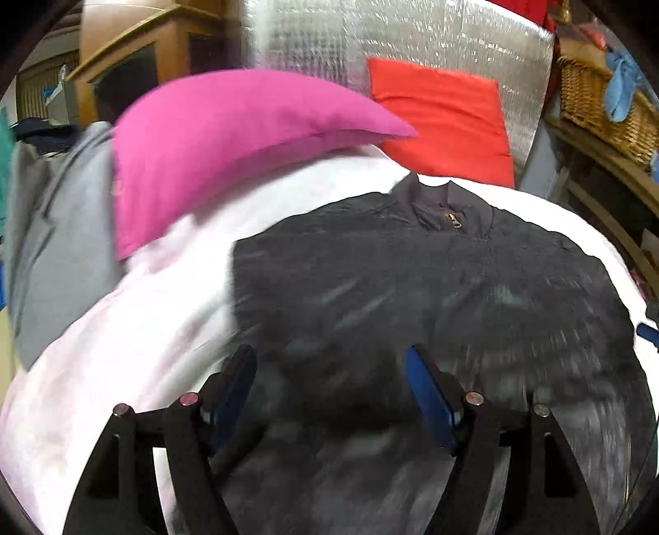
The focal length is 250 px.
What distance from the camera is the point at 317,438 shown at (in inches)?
5.72

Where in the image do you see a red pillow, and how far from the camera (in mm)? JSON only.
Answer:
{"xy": [445, 119], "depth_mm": 542}

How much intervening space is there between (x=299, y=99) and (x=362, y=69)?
527 millimetres

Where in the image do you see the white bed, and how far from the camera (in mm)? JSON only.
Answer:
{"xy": [136, 329], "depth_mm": 189}

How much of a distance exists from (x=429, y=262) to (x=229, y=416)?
246mm

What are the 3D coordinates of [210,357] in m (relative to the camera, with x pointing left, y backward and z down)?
(0.094, -0.183, 0.060)

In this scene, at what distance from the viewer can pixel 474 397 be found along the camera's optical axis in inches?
2.79

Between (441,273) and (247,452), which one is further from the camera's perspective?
(441,273)

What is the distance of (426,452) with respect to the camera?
0.441 ft

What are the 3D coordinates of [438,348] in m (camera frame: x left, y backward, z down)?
(-0.093, -0.193, 0.055)

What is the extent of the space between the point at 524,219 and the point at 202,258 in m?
0.497

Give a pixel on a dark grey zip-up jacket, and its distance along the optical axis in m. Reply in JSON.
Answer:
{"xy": [433, 280], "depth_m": 0.245}

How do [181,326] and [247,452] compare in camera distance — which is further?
[181,326]

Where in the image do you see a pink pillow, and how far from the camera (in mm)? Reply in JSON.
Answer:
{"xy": [231, 139], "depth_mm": 240}

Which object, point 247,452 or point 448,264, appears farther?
point 448,264

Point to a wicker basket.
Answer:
(597, 98)

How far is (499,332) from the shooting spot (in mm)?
198

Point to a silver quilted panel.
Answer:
(370, 37)

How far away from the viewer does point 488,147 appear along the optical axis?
528 millimetres

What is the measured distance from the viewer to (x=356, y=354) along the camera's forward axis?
190 mm

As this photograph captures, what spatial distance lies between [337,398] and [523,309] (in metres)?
0.216

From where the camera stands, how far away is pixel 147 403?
14.2 centimetres

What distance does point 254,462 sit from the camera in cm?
12.9
